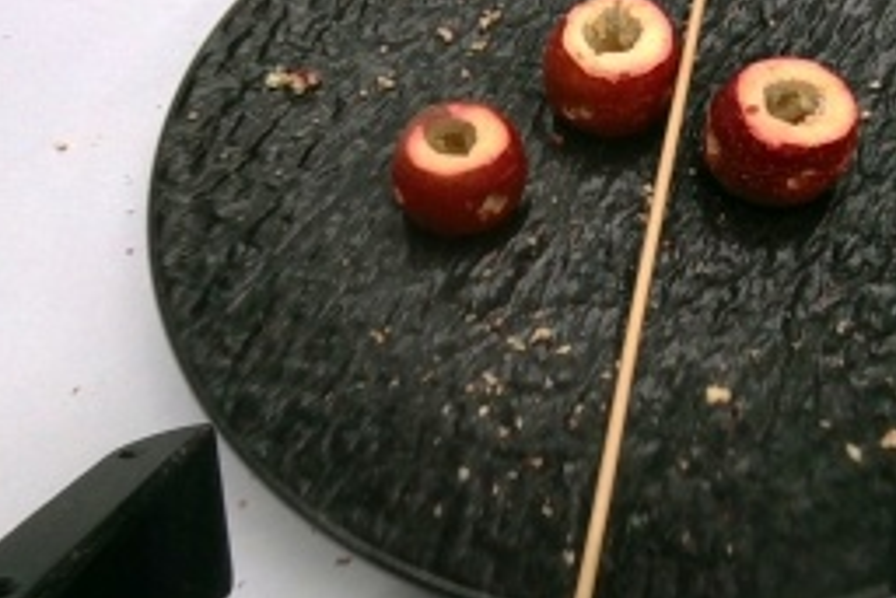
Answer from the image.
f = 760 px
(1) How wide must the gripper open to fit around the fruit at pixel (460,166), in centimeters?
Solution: 2.8 cm
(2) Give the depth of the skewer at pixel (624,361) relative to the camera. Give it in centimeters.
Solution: 15.3 cm
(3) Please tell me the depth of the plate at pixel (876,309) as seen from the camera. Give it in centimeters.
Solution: 15.7 cm
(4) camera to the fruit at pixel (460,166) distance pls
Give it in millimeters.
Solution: 157 mm
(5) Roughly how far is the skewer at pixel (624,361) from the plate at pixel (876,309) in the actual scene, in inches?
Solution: 2.1 in
